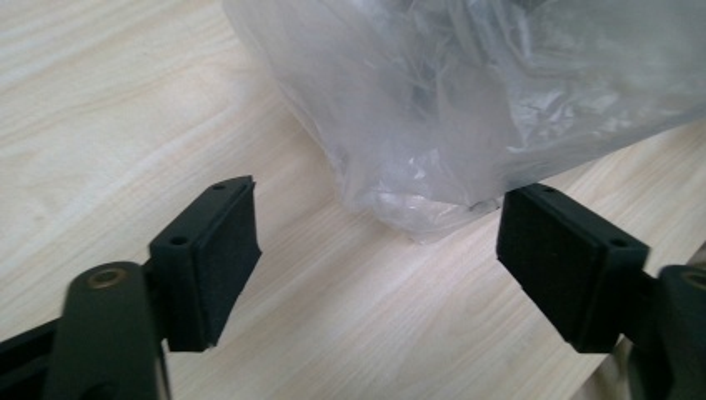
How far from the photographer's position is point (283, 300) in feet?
0.560

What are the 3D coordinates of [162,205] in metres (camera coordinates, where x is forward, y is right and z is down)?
(0.167, -0.088, 0.003)

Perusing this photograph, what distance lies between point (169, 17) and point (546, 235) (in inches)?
7.75

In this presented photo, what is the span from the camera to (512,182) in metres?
0.100

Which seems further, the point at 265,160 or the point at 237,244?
the point at 265,160

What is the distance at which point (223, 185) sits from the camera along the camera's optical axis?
10.1 cm

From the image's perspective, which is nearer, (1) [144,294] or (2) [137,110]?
(1) [144,294]

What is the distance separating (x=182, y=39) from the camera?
181mm

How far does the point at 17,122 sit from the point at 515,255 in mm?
210

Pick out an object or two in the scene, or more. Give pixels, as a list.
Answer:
- clear plastic bag (467,100)

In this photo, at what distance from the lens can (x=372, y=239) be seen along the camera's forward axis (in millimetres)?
184

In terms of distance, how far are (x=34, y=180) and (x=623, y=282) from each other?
0.703ft

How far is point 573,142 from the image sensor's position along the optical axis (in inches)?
3.90

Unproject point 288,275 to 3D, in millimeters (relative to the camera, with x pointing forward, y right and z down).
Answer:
(173, -31, 36)

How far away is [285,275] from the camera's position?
0.567 feet

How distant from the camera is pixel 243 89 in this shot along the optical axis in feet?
0.601

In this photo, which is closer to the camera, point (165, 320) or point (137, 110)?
point (165, 320)

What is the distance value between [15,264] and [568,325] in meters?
0.204
